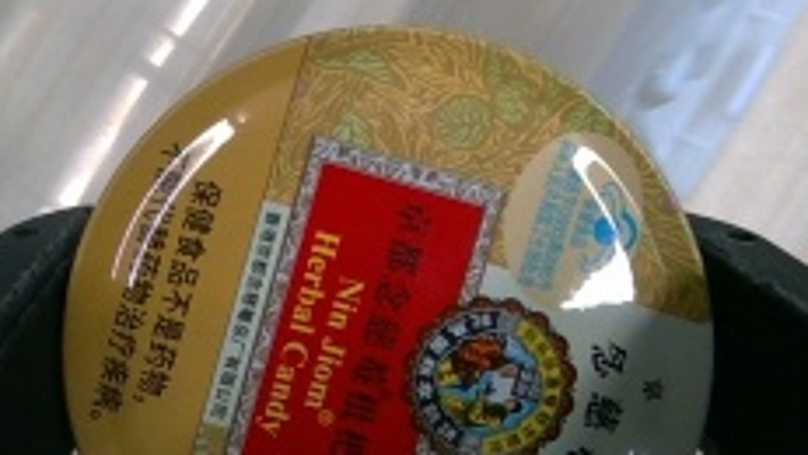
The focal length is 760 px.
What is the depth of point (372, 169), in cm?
7.8
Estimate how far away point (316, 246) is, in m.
0.08
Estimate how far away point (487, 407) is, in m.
0.08
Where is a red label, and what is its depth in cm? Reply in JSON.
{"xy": [390, 236], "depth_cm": 7.8}
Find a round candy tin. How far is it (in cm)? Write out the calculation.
Location: (390, 337)
Endpoints: (68, 325), (708, 325)
Span in the image = 708 - 68 = 640 px
Actual span ≈ 6.7 cm
Distance from the camera = focal length × actual span / span in the image = 760 × 6.7 / 640 = 8.0 cm
